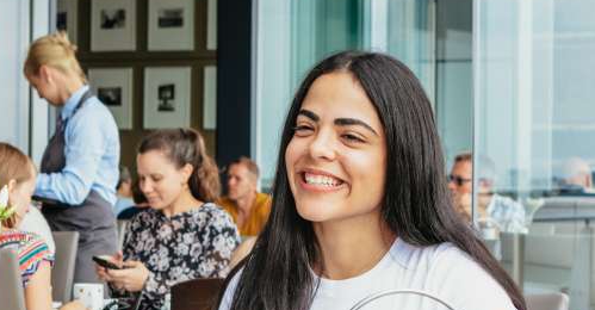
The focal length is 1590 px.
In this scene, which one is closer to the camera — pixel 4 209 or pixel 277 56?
pixel 4 209

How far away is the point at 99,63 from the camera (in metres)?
12.5

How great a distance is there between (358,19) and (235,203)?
3991 millimetres

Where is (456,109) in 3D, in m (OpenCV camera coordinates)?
(1.28, -0.37, 12.80)

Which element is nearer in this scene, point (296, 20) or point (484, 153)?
point (484, 153)

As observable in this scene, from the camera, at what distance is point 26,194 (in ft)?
16.7

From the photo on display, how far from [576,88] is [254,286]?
3320mm

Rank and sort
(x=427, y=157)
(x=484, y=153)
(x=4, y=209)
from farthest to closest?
(x=484, y=153) > (x=4, y=209) > (x=427, y=157)

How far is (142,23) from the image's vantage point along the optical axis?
488 inches

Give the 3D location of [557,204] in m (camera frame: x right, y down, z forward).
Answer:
(0.89, 0.17, 5.43)

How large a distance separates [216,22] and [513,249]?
6.67 metres

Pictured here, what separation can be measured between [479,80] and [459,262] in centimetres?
284

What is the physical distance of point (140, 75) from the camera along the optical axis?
1230 centimetres

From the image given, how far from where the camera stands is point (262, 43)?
35.2ft

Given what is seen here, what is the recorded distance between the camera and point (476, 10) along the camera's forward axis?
5051mm

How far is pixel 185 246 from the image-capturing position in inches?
225

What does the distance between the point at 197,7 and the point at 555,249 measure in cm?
712

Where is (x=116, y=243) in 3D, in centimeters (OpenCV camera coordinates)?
(-79, 39, 694)

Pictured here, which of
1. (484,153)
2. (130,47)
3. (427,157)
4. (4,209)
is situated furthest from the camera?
(130,47)

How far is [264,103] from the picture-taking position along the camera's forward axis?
35.2 ft

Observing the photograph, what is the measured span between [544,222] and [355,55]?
3.15 m

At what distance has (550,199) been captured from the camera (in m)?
5.41

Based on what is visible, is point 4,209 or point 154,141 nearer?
point 4,209
